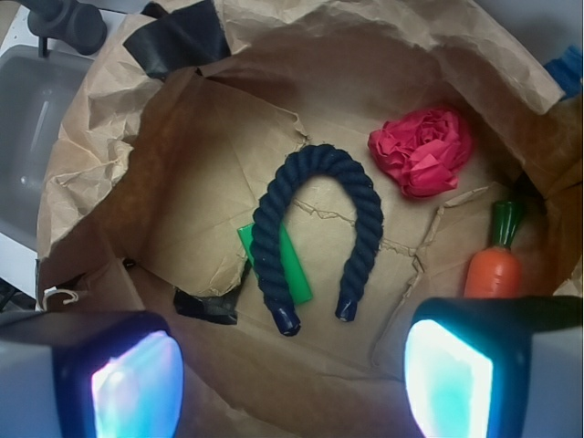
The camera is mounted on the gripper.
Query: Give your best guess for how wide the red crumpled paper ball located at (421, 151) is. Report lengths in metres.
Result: Maybe 0.058 metres.
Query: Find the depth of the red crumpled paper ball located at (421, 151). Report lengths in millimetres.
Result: Approximately 157 millimetres.
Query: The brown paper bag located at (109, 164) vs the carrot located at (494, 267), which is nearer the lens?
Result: I'd say the brown paper bag.
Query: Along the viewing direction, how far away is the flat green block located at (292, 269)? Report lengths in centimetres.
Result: About 19.9 centimetres from the camera.
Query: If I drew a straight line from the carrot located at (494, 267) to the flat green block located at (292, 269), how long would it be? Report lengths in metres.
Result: 0.126 metres
